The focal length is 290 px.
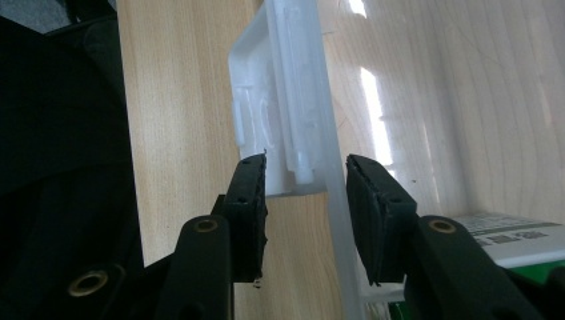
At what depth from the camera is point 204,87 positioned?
18.5 centimetres

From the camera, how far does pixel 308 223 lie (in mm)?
170

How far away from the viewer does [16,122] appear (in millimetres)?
196

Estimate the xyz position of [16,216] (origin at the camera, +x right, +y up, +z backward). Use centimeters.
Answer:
(-17.2, -3.7, -18.7)

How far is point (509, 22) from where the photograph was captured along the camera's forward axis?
16.7 cm

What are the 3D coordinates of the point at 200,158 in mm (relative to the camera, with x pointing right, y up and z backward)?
(-51, 1, -181)

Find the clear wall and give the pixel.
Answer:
[336,220]

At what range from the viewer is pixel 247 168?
93mm

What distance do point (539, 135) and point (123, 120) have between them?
30.3cm

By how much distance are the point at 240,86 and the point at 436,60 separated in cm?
12.0

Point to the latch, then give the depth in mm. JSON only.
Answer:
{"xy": [239, 123], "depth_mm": 126}

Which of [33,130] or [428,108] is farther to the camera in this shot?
[33,130]

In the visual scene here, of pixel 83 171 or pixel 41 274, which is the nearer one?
pixel 41 274

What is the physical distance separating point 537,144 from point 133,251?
298 millimetres

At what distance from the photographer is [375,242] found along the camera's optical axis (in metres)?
0.075

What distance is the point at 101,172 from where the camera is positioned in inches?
9.02

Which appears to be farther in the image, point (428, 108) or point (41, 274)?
point (41, 274)

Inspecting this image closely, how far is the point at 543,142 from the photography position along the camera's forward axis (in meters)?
0.159

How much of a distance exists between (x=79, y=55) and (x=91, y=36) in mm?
59
